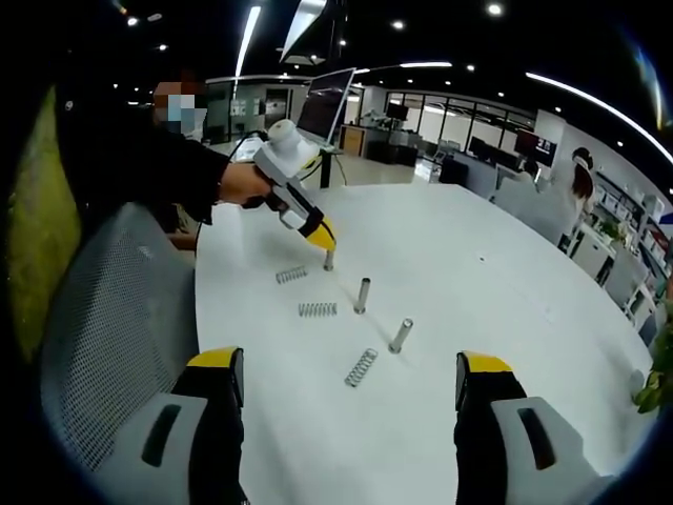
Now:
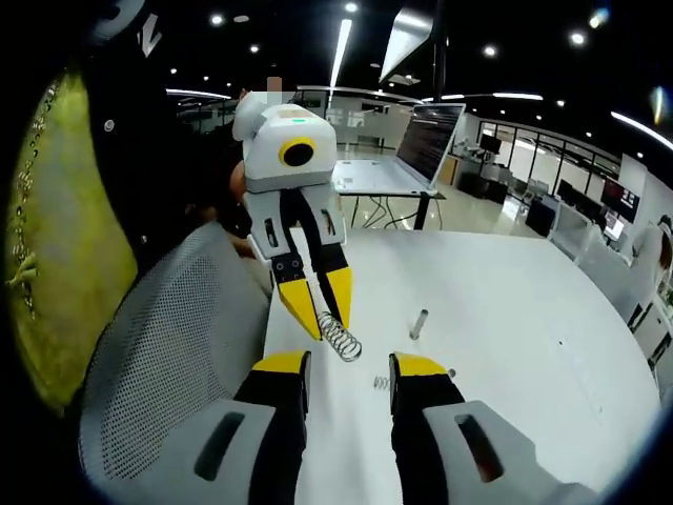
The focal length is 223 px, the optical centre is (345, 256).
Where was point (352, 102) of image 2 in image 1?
[257, 89]
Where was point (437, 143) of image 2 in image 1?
[331, 105]
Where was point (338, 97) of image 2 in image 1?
[242, 86]
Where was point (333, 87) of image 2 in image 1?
[238, 77]
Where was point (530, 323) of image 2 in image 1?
[446, 246]
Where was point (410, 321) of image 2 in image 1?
[325, 257]
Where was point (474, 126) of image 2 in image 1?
[381, 98]
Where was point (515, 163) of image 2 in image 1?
[424, 127]
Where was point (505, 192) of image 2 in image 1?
[415, 155]
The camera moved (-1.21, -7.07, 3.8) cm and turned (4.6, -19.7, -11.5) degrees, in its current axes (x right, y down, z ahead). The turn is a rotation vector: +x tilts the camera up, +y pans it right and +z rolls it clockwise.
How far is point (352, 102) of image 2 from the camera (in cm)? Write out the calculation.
Same point in image 1: (257, 89)
Lens distortion: too large to triangulate
Depth ≈ 467.9 cm
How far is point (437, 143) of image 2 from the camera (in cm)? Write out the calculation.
Same point in image 1: (331, 105)
Lens distortion: too large to triangulate
Depth ≈ 47.9 cm
